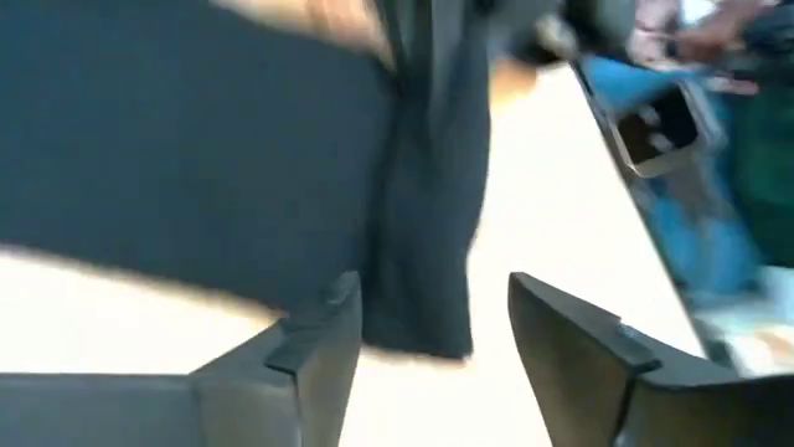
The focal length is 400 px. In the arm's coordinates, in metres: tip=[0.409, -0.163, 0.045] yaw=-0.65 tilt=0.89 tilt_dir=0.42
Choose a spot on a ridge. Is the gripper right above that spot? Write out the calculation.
Ridge: at (428, 224)
Where the gripper would land: (355, 327)
Error right in the picture: about 0.025 m
Error up in the picture: about 0.042 m
Picture right, in the arm's axes = (cos(yaw), sin(yaw)) = (cos(-0.65), sin(-0.65)) = (0.796, -0.605)
Picture up, in the arm's axes = (-sin(yaw), cos(yaw)) = (0.605, 0.796)
Move = error right * picture right + error up * picture up = 0.025 * (0.796, -0.605) + 0.042 * (0.605, 0.796) = (0.045, 0.018) m
Goal = tip + move = (0.409, -0.163) + (0.045, 0.018) = (0.454, -0.145) m
Length of the move = sqrt(0.045^2 + 0.018^2) = 0.048 m
Lined up (within 0.02 m)? 0.048 >= 0.02, so no
